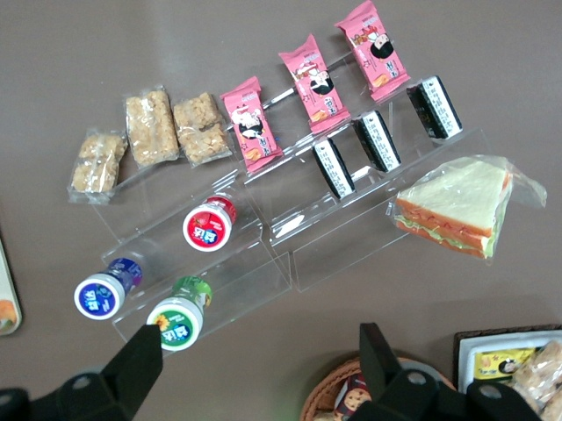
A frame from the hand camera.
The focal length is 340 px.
d(the point at 403,101, the point at 529,358) (cm):
48.5
camera depth of the point at 144,333 (cm):
12.7
the point at 56,269 to the point at 137,238 straight line (cm):
15.9
camera range to the point at 529,358 (cm):
57.2
the point at 291,200 camera range (cm):
56.1
farther from viewpoint the point at 403,101 vs the point at 84,334:
point at 84,334
